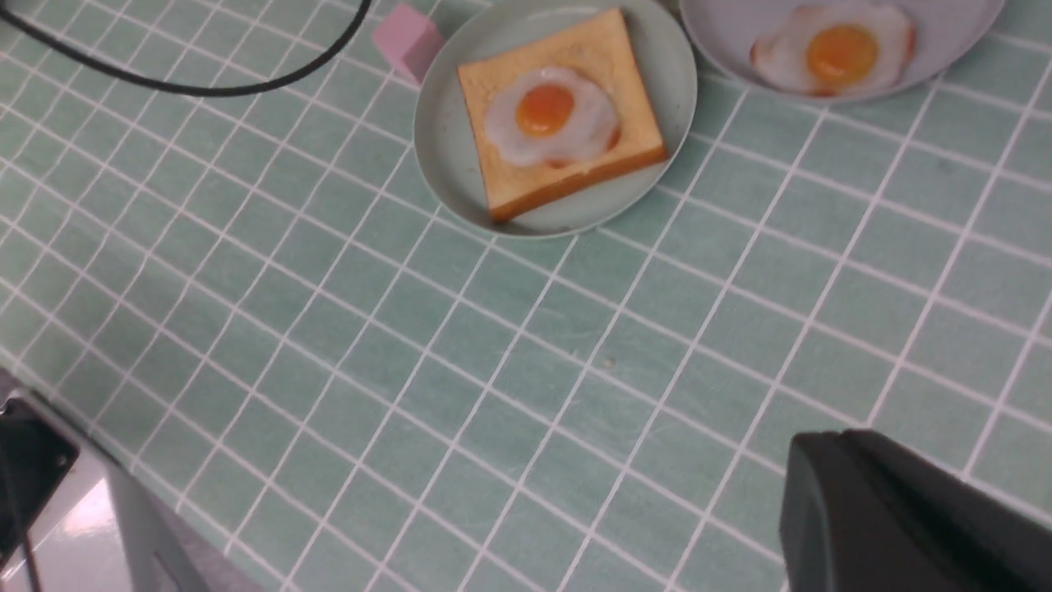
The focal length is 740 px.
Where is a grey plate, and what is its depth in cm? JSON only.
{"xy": [469, 48], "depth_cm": 52.2}
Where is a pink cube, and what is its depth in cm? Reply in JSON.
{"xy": [407, 38], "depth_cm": 51.3}
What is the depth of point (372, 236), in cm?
51.3
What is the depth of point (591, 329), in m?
0.443
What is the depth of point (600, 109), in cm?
46.1
